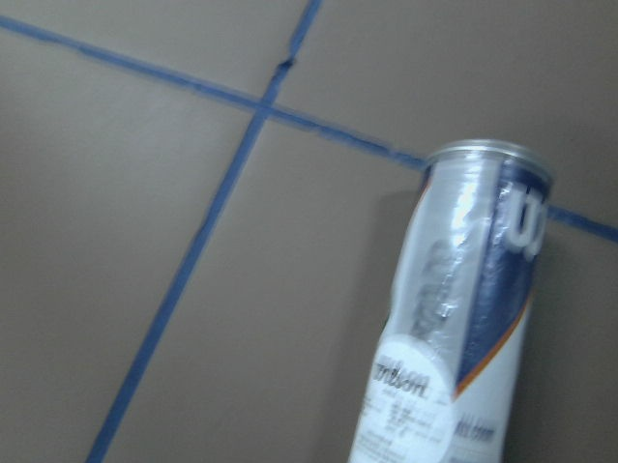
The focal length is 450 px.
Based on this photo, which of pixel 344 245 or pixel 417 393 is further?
pixel 344 245

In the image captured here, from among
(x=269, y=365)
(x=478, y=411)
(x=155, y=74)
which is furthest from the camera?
(x=155, y=74)

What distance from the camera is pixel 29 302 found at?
0.312 meters

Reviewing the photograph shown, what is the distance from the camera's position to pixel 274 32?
1.052ft

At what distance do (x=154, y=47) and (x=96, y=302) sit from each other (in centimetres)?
18.6

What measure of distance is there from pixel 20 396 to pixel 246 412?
15.7cm

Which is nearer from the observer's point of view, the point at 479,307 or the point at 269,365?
the point at 479,307

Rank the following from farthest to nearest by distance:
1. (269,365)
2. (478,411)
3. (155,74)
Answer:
(155,74)
(269,365)
(478,411)

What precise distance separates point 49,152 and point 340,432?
11.04 inches

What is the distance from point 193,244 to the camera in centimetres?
30.6

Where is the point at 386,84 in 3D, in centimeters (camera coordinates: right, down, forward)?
(5.3, -10.0, 30.7)

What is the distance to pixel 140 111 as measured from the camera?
1.058 feet

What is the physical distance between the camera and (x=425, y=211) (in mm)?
248

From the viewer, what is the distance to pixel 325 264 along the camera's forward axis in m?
0.295

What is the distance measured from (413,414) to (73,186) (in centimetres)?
26.9

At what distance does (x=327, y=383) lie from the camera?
0.936 ft

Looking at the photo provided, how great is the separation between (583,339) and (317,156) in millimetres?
202

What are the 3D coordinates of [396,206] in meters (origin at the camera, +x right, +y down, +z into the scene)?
(0.057, -0.016, 0.295)

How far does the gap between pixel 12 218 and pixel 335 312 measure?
0.240 m

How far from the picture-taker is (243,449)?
0.936 feet

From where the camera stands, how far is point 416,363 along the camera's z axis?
0.737 feet

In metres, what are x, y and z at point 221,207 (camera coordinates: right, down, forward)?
(-0.059, -0.016, 0.307)

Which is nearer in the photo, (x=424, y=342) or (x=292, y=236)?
(x=424, y=342)
